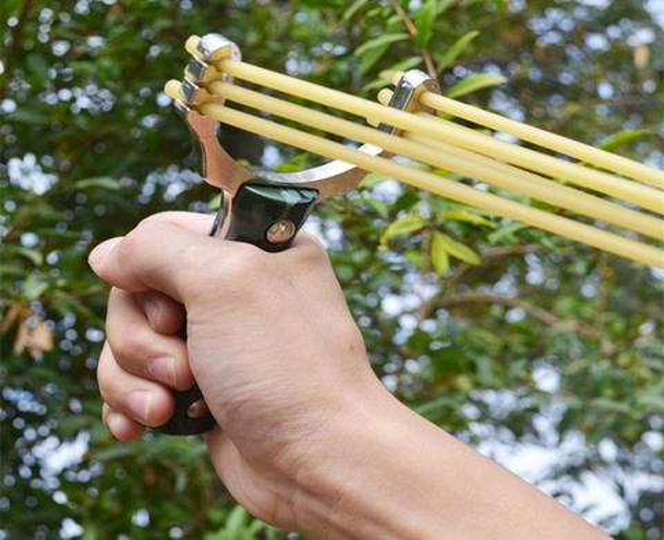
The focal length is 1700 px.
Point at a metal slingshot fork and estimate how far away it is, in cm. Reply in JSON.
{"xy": [260, 189], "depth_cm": 69.0}
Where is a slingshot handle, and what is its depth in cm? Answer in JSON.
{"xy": [264, 233], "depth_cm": 69.2}
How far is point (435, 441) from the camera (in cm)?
67.4
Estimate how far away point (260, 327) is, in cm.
67.4
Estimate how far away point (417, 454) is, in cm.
66.5
